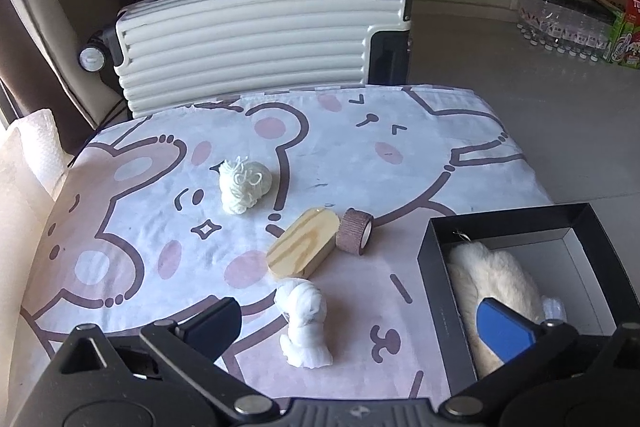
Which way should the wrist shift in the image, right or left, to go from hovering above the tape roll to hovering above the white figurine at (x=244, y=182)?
left
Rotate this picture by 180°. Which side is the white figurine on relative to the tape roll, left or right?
right
